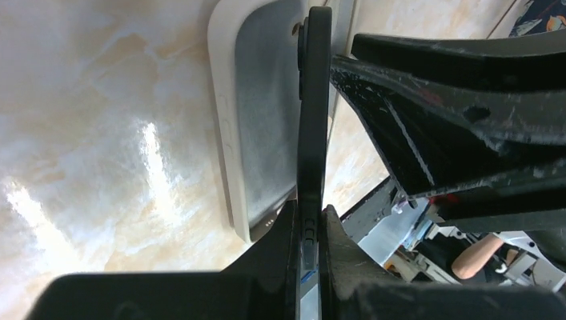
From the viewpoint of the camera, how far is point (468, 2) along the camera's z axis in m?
0.288

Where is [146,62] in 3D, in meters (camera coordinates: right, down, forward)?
(-0.042, -0.030, 0.111)

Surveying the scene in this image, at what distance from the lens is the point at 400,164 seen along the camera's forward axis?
0.170 metres

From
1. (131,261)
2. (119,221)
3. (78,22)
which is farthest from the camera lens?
(131,261)

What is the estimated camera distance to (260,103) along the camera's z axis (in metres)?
0.162

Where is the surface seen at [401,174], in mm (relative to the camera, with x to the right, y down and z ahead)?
(61, 8, 172)

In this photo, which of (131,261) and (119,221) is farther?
(131,261)

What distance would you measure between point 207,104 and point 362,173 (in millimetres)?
241

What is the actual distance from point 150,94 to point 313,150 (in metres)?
0.058

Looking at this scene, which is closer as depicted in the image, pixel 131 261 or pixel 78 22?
pixel 78 22

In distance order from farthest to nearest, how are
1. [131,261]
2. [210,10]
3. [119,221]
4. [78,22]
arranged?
[131,261]
[119,221]
[210,10]
[78,22]

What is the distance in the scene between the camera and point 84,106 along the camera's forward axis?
10.5cm

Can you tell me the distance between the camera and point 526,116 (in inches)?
4.15

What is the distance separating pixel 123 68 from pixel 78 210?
54 mm

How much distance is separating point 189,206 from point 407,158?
108 mm

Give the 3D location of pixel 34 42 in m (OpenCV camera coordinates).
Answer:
(-0.060, -0.028, 0.088)

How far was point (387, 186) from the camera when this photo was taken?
0.461 metres

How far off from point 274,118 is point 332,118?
0.199 ft

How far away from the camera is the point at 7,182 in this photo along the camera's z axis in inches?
4.04

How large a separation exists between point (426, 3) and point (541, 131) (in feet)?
0.539

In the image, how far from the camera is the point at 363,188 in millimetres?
388

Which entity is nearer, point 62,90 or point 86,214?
point 62,90

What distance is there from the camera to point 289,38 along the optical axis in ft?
0.496
